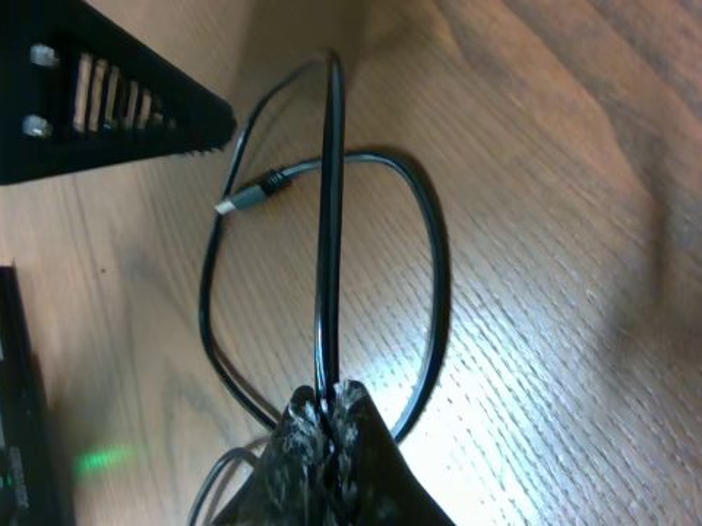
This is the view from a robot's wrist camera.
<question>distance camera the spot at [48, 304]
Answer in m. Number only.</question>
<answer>0.371</answer>
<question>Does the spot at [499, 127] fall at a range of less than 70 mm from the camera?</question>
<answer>no</answer>
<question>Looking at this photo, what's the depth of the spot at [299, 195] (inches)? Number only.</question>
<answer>8.3</answer>
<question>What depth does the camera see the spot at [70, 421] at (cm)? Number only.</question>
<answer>32.8</answer>
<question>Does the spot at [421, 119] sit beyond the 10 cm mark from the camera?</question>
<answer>yes</answer>
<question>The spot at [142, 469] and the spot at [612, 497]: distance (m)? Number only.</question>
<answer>0.241</answer>
